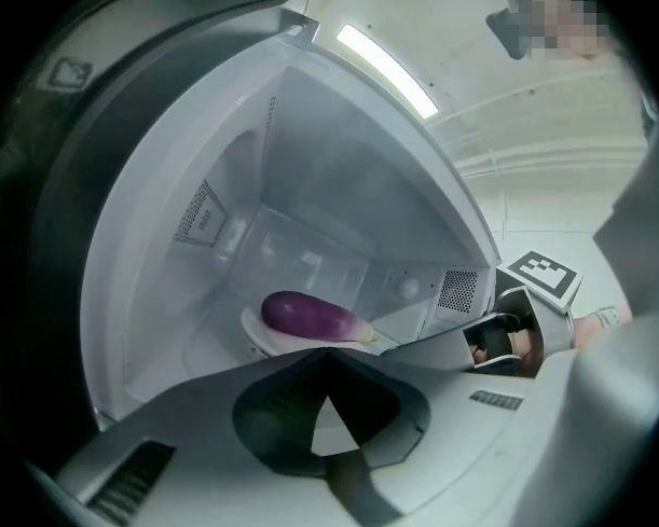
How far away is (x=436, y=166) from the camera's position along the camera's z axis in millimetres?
97

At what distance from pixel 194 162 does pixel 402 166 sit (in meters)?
0.119

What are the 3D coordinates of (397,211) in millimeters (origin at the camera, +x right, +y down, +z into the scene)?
(71, -54, 159)

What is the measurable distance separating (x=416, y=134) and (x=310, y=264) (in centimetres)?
29.4

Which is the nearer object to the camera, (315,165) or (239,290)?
(315,165)

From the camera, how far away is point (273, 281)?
317 mm

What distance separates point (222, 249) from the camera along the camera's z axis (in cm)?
23.3

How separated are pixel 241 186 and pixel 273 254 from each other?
16.4 cm

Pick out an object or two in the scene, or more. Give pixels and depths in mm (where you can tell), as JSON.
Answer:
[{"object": "white plate", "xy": [258, 331]}, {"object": "eggplant", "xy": [310, 316], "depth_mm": 161}]

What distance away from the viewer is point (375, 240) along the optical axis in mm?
273

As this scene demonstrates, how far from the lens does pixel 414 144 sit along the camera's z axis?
3.44 inches

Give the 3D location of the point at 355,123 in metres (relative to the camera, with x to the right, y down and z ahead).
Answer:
(0.015, -0.085, 0.080)

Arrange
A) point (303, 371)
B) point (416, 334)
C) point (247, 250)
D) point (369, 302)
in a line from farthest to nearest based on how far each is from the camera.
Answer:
point (369, 302)
point (247, 250)
point (416, 334)
point (303, 371)

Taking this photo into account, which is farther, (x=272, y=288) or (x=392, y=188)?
(x=272, y=288)

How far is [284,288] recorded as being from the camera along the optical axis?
32.7cm

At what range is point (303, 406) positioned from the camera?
76mm

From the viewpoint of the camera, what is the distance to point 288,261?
0.327 meters

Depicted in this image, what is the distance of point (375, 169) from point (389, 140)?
3.0 centimetres
